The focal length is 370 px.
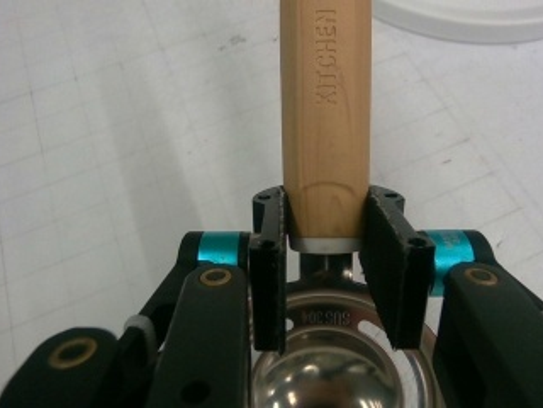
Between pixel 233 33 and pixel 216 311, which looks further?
pixel 233 33

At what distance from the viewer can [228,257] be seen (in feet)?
0.253

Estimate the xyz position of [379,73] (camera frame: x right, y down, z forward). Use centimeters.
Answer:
(5.6, -6.8, 18.9)

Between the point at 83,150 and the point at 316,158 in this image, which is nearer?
the point at 316,158

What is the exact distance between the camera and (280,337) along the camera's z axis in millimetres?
75

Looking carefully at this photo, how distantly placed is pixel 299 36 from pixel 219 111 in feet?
0.358

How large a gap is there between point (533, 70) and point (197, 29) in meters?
0.182

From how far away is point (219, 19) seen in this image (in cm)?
21.1

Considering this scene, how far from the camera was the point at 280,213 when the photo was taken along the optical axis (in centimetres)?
8.3

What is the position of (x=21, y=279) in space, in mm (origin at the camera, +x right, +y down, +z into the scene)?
(-105, 32, 158)

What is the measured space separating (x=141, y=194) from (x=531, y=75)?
0.668ft

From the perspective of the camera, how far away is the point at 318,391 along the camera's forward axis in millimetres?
82

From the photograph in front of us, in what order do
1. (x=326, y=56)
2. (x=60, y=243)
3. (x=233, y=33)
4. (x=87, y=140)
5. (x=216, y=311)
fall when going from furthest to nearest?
(x=233, y=33) > (x=87, y=140) > (x=60, y=243) > (x=326, y=56) > (x=216, y=311)

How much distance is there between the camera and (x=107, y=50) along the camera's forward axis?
20.7 cm

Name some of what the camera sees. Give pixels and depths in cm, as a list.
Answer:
- steel bowl [335,364]: 8.3 cm
- handle [326,111]: 8.1 cm

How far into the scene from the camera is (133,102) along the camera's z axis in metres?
0.191

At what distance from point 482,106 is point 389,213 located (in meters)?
0.137

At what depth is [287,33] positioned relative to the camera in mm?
85
